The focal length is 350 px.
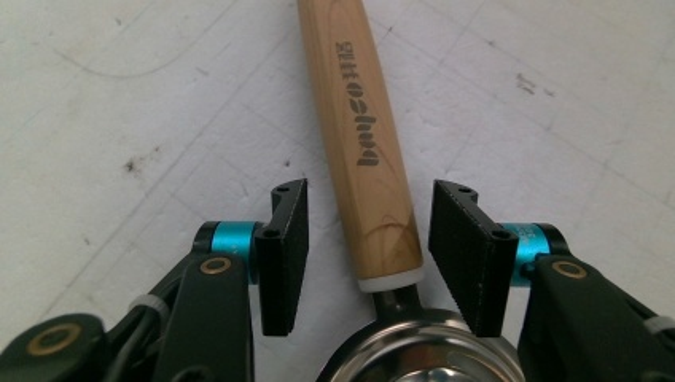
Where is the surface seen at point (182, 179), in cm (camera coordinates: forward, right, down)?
(11.8, -5.3, -0.4)

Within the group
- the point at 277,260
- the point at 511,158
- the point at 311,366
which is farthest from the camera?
the point at 511,158

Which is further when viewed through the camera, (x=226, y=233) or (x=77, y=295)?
(x=77, y=295)

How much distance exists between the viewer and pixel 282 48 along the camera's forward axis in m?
0.13

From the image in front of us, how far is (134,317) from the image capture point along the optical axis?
6.1 cm

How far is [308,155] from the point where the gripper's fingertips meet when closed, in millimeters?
30

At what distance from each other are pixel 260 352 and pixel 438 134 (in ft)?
0.31

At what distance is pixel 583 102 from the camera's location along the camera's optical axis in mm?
134

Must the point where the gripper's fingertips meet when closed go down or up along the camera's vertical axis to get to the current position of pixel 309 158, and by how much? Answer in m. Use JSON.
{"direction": "up", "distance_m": 0.019}

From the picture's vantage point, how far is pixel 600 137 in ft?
0.43

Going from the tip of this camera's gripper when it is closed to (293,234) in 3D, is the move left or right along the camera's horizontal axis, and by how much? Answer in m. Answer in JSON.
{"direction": "left", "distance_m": 0.019}

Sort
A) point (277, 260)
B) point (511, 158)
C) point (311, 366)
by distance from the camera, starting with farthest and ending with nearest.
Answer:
point (511, 158), point (311, 366), point (277, 260)

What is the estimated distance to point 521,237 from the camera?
76 mm

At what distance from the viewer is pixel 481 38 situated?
138 millimetres

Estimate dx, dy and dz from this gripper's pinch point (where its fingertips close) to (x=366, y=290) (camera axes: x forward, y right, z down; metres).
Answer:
(-0.012, -0.001, 0.022)

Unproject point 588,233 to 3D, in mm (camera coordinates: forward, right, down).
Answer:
(121, 88, 15)

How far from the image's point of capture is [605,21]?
0.14m

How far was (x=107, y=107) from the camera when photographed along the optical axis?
0.401ft

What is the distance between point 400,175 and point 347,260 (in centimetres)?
3.3

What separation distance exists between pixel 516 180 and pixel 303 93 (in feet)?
0.28

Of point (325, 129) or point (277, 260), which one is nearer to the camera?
point (277, 260)

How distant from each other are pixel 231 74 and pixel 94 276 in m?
0.08

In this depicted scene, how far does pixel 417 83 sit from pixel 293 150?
5.4cm

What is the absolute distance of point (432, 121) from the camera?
12.8 centimetres

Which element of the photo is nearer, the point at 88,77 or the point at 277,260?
the point at 277,260

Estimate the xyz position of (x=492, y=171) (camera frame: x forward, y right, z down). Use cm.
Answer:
(12.5, 5.6, -0.7)
